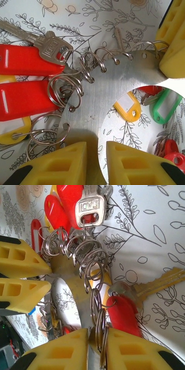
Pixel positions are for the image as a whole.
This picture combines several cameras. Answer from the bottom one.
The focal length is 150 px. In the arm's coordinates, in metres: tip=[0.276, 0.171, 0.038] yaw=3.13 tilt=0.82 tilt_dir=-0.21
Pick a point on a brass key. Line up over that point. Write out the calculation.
Brass key: at (162, 281)
Going straight down, the gripper lands at: (96, 334)
Error right in the picture ≈ 0.027 m
Error up in the picture ≈ 0.034 m
Picture right, in the arm's axes = (cos(yaw), sin(yaw)) = (cos(3.13), sin(3.13)) = (-1.000, 0.012)
Picture up, in the arm's axes = (-sin(yaw), cos(yaw)) = (-0.012, -1.000)
Move = error right * picture right + error up * picture up = 0.027 * (-1.000, 0.012) + 0.034 * (-0.012, -1.000) = (-0.027, -0.034) m
Target = tip + move = (0.276, 0.171) + (-0.027, -0.034) = (0.249, 0.137) m
Distance to move = sqrt((-0.027)^2 + (-0.034)^2) = 0.043 m
Already lined up (within 0.02 m)? 0.043 >= 0.02, so no
